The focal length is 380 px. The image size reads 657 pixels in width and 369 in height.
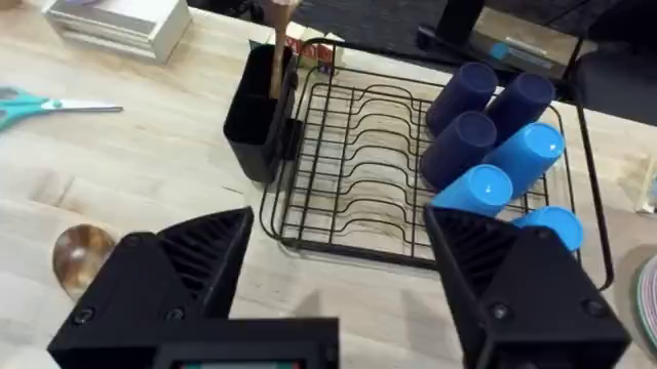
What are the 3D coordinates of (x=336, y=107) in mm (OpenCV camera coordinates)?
(4, -115, 601)

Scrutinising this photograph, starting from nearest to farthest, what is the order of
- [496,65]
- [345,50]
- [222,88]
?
[222,88], [345,50], [496,65]

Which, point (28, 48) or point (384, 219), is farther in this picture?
point (28, 48)

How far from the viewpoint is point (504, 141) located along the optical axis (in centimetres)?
54.4

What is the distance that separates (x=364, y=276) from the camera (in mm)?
487

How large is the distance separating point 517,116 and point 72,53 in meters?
0.69

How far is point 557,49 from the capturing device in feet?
5.63

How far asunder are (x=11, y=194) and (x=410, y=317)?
0.55 meters

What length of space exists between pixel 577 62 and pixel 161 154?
136.9 cm

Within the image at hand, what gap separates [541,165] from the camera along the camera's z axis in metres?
0.45

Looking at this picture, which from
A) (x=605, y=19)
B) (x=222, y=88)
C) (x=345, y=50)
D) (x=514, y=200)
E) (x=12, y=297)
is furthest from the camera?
(x=605, y=19)

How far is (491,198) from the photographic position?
41.1cm

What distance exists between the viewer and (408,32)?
6.214ft

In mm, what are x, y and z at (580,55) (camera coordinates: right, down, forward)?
(844, -421, 1280)

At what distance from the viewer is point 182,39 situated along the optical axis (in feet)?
2.10

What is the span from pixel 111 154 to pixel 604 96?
135.3 cm

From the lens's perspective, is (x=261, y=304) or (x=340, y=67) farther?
(x=340, y=67)

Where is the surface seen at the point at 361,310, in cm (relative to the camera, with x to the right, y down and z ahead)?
(3.5, 16.5, 46.9)

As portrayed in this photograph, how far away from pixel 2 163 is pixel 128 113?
174 mm

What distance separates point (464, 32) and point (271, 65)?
4.670 feet

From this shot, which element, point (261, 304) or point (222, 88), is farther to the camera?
point (222, 88)

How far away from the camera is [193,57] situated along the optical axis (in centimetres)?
62.5

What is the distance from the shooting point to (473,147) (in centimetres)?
44.3
